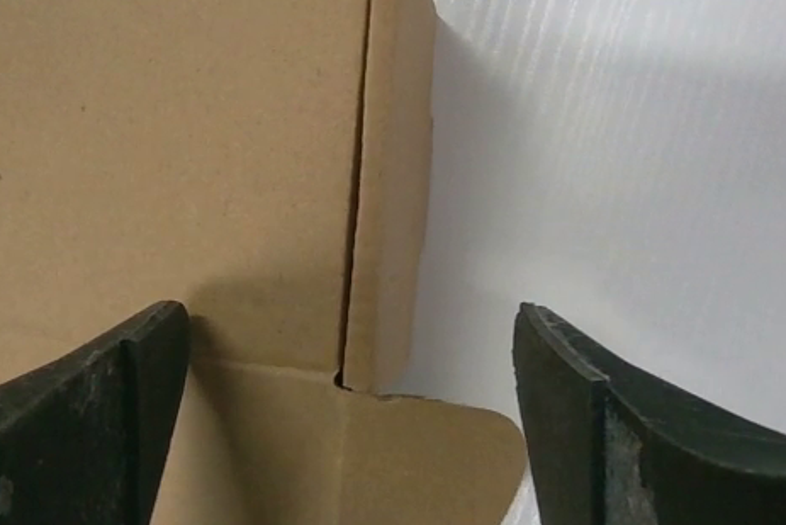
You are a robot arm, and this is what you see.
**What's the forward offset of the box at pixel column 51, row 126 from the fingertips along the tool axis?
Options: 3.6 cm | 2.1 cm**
3.6 cm

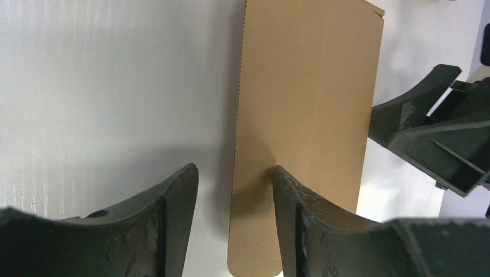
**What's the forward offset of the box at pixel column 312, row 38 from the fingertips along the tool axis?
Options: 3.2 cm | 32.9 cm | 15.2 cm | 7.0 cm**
7.0 cm

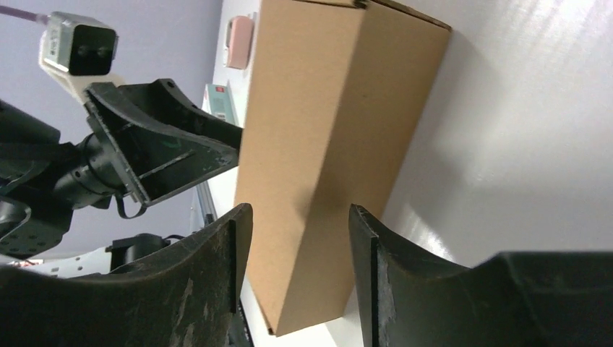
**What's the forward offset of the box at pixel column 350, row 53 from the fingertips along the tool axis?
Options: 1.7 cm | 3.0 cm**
3.0 cm

